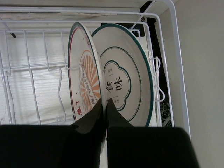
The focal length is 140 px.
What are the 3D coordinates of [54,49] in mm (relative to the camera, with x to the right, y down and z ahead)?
(-116, -74, 277)

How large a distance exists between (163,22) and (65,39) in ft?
0.84

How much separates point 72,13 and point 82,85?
172mm

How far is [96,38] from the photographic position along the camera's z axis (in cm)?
21.8

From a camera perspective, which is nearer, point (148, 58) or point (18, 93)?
point (18, 93)

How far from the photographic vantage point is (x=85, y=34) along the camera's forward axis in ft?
0.50

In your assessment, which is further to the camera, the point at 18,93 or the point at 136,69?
the point at 18,93

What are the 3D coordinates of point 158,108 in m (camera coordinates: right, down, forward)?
(0.119, 0.059, 0.353)

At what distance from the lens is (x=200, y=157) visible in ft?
1.12

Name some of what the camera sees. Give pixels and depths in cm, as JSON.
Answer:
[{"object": "dish rack", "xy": [181, 67], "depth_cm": 22.8}, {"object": "orange-patterned plate", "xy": [85, 77], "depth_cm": 19.6}, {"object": "green-rimmed plate", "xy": [129, 80], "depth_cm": 18.1}]

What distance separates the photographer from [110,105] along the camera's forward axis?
0.12 metres

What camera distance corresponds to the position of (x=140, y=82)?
0.527 ft

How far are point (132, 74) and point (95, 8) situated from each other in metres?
0.21

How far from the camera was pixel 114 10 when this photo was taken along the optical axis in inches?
12.62

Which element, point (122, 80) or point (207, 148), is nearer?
point (122, 80)

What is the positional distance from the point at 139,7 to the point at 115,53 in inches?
8.36

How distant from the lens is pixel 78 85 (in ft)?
0.76

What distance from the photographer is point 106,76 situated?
22.7 cm
